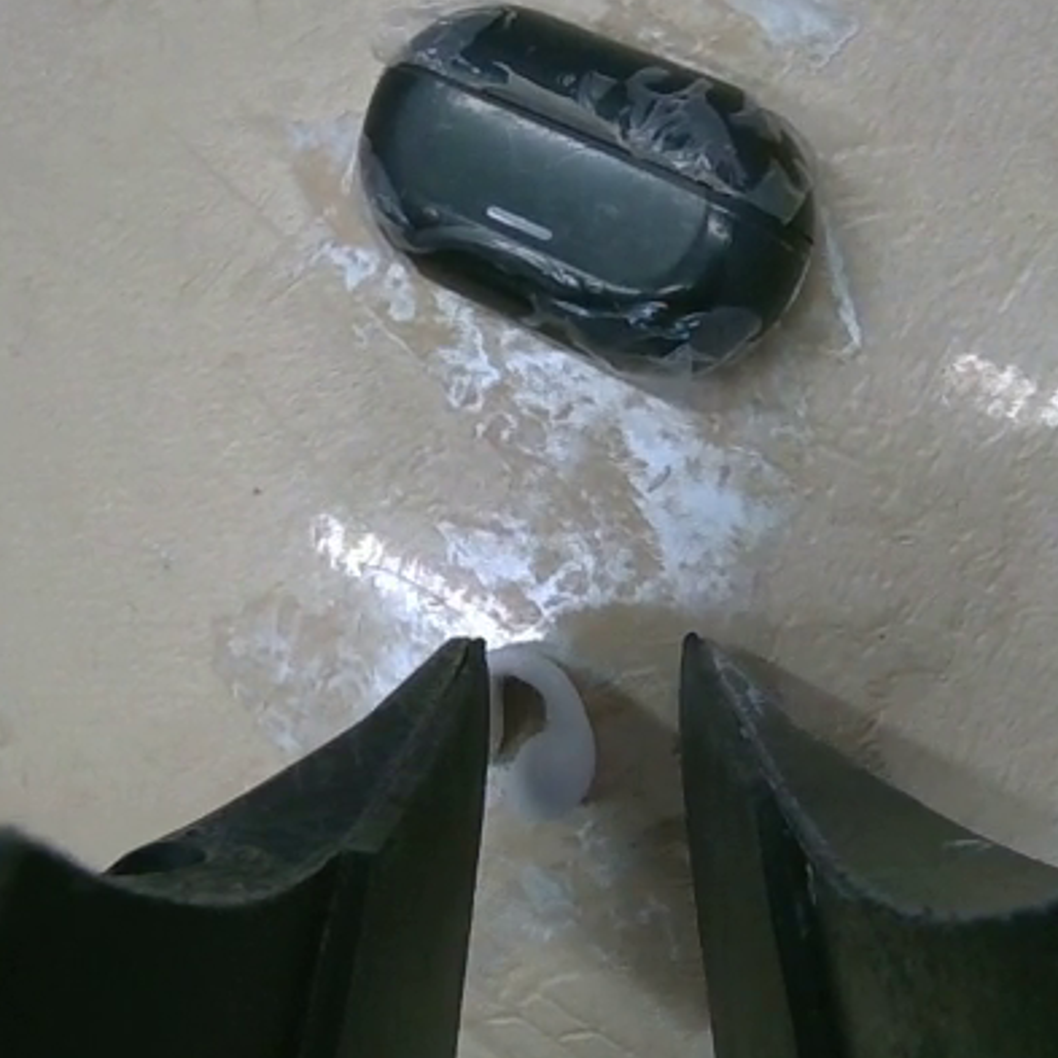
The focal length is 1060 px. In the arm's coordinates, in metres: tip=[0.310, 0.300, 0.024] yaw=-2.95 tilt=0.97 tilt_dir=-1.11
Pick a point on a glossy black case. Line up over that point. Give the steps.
Glossy black case: pixel (572, 179)
Going straight down, the gripper lands at: (605, 655)
Gap right in the picture ≈ 0.006 m (measured parallel to the ground, though from here the point appears left of the landing spot)
Gap up in the picture ≈ 0.062 m
Picture right, in the arm's axes = (cos(yaw), sin(yaw)) = (cos(-2.95), sin(-2.95)) = (-0.982, -0.190)
Picture up, in the arm's axes = (-sin(yaw), cos(yaw)) = (0.190, -0.982)
Move = gap right * picture right + gap up * picture up = 0.006 * (-0.982, -0.190) + 0.062 * (0.190, -0.982) = (0.006, -0.062) m
Goal = tip + move = (0.310, 0.300) + (0.006, -0.062) = (0.316, 0.238) m
Distance to move = sqrt(0.006^2 + (-0.062)^2) = 0.062 m
Already lined up (within 0.02 m)? 0.062 >= 0.02, so no
